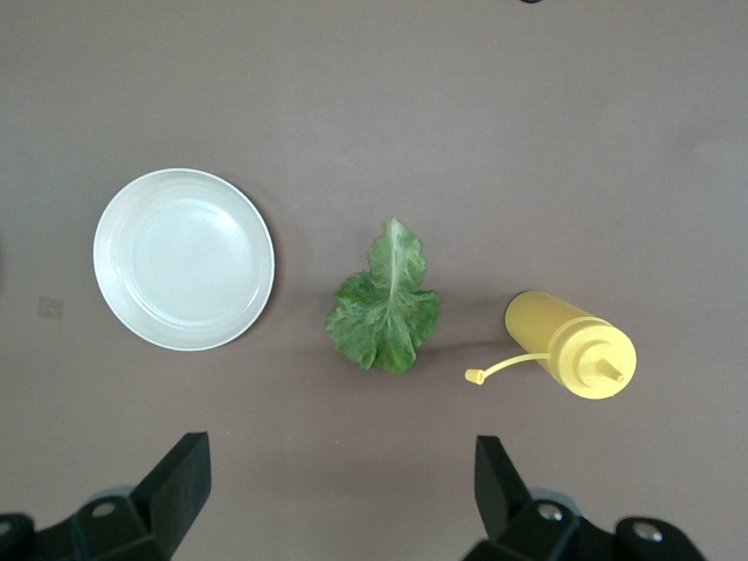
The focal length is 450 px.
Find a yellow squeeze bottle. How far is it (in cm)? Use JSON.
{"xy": [586, 353], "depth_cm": 34.4}
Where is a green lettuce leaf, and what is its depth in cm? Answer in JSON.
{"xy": [380, 320], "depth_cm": 49.9}
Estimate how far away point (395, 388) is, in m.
0.530
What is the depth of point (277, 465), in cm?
54.6
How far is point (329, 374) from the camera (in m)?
0.529
